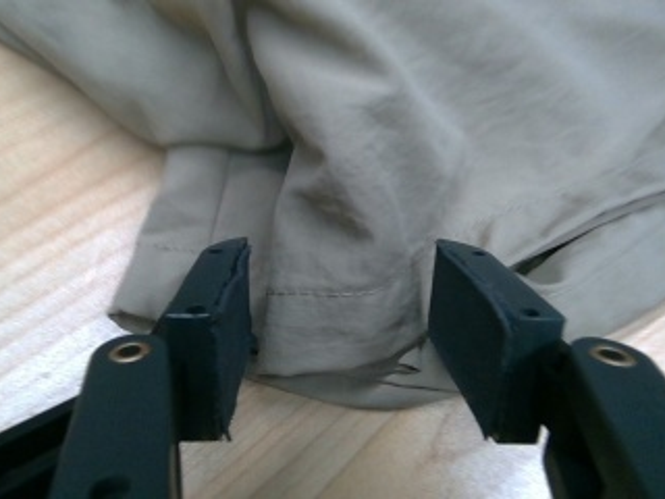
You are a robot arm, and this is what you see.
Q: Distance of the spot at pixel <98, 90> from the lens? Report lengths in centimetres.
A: 12.4cm
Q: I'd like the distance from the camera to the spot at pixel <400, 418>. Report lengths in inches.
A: 4.1in
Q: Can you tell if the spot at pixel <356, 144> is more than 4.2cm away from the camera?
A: Yes
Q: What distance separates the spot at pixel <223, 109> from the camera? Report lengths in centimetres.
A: 12.0cm
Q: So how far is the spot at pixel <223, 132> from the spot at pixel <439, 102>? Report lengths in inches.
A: 2.4in
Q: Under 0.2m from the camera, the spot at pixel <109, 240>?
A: Yes
